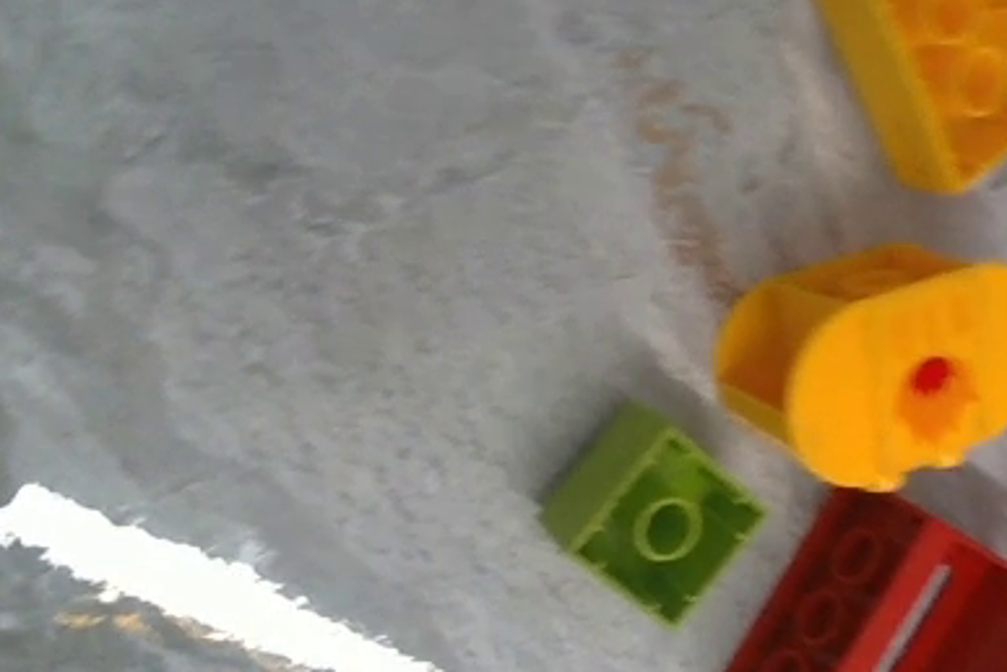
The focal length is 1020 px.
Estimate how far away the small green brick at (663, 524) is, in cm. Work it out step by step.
True size: about 3.6 cm
Endpoints: (583, 457), (719, 571)
Size in pixels = sqrt((719 - 583)^2 + (571 - 457)^2) = 177 px
Depth = focal length * true size / size in pixels = 1020 * 3.6 / 177 = 20.7 cm
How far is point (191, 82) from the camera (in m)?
0.168
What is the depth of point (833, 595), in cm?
22.7
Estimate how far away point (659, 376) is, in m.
0.216
